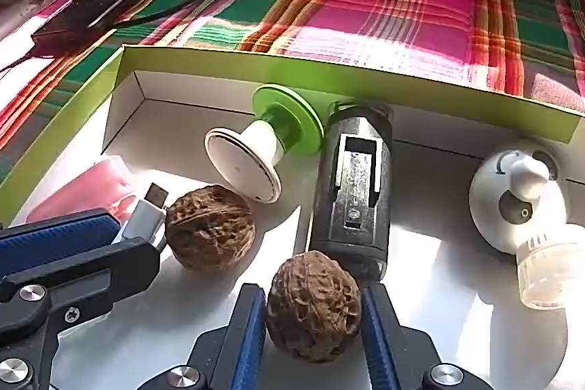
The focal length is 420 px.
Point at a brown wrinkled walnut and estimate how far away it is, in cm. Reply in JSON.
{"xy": [314, 315], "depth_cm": 10.3}
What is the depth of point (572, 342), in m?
0.114
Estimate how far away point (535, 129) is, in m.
0.143
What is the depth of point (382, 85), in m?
0.155
